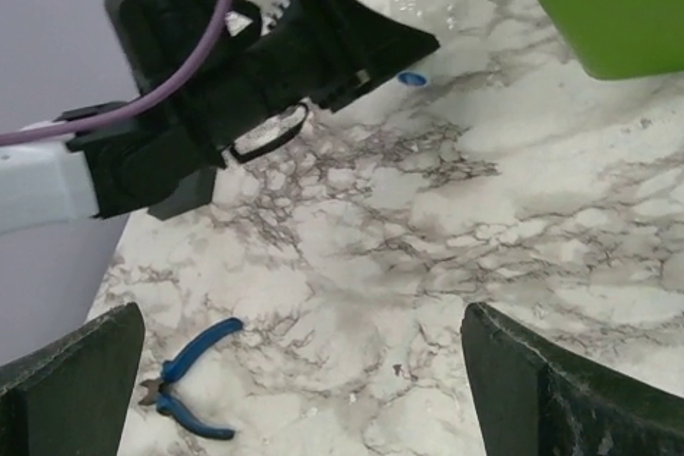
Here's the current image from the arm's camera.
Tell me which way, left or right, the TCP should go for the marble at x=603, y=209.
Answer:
right
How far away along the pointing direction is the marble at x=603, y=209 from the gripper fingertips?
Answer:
17.6 centimeters
